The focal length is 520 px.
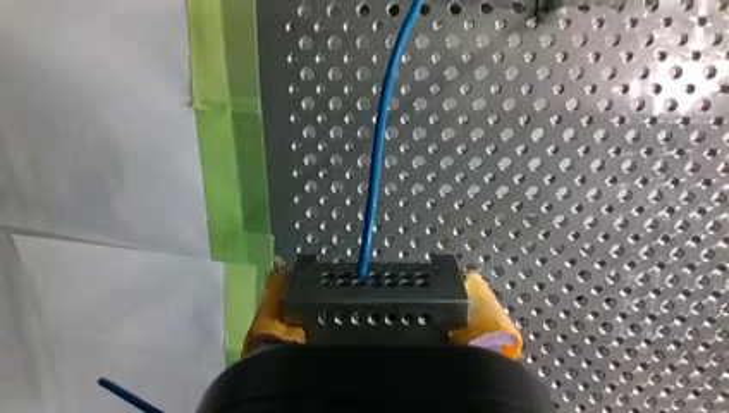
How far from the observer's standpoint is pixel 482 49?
13.46 inches

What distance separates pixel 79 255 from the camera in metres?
0.439

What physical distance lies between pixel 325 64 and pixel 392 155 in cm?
7.8

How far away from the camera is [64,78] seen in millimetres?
393

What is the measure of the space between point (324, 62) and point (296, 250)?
14.2 cm

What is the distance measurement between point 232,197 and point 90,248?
0.140 meters

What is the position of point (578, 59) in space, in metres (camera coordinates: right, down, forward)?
(0.136, -0.104, 0.335)

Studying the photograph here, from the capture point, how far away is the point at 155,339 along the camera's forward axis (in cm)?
45.5

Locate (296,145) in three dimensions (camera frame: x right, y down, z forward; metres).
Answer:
(-0.051, -0.055, 0.379)

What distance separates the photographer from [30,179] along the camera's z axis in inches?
16.96

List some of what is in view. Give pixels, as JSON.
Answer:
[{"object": "grey connector block", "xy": [375, 298]}, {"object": "blue cable", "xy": [379, 155]}]

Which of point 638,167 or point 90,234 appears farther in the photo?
point 90,234

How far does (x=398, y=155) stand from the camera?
369 millimetres

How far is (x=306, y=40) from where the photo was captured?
1.168ft

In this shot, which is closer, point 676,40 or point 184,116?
point 676,40

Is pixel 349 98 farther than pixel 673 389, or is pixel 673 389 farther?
pixel 673 389

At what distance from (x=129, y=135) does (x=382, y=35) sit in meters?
0.206

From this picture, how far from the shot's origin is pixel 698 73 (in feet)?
1.074
